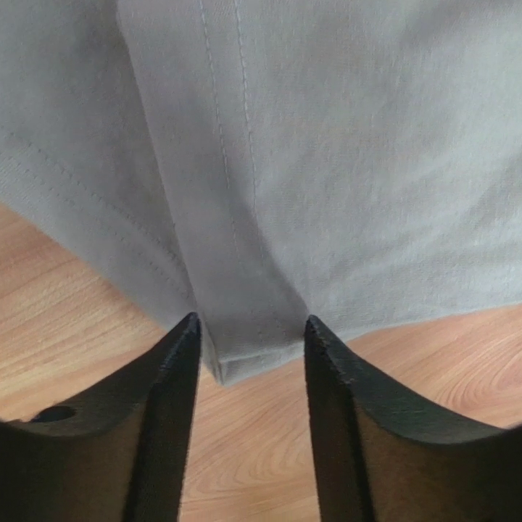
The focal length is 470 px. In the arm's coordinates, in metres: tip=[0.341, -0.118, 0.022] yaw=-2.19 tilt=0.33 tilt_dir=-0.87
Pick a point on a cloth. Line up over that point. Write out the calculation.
Cloth: pixel (378, 164)
Spot straight below the gripper: (249, 310)
Offset right in the image: about 0.037 m
Offset up in the image: about 0.048 m
Image right, in the arm's axes = (cos(yaw), sin(yaw)) = (cos(-2.19), sin(-2.19)) = (-0.580, -0.814)
Image up, in the arm's axes = (-sin(yaw), cos(yaw)) = (0.814, -0.580)
Move = offset right * image right + offset up * image up = 0.037 * (-0.580, -0.814) + 0.048 * (0.814, -0.580) = (0.018, -0.058) m
Goal = tip + move = (0.341, -0.118) + (0.018, -0.058) = (0.359, -0.176) m
Distance to move = sqrt(0.018^2 + (-0.058)^2) = 0.061 m
Lined up before the move (within 0.02 m)? 0.061 >= 0.02, so no
